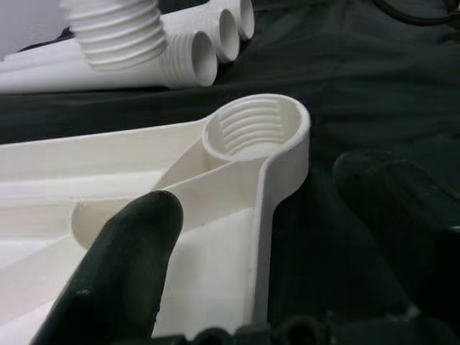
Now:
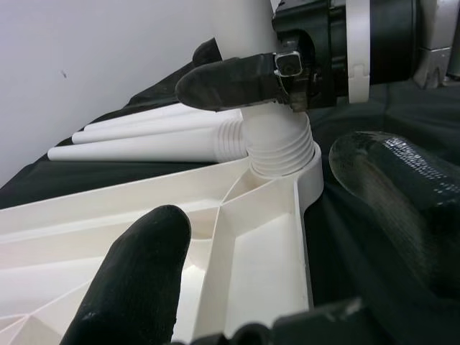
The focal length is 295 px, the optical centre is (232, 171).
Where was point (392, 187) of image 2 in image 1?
on the gripper
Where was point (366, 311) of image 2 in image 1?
on the gripper
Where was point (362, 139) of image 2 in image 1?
on the gripper
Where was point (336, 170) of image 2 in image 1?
on the gripper
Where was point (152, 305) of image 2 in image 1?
on the gripper
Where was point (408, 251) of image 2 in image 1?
on the gripper
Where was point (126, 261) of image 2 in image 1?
on the gripper
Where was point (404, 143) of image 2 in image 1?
on the gripper
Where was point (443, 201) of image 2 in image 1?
on the gripper
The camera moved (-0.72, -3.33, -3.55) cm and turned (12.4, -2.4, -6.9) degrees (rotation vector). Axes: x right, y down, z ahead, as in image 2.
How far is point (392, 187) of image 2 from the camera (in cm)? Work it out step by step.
Match in image 1: it moves with the camera, so can't triangulate
Depth ≈ 6.9 cm
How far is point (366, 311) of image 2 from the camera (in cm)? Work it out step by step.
Match in image 1: it moves with the camera, so can't triangulate
Depth ≈ 5.7 cm
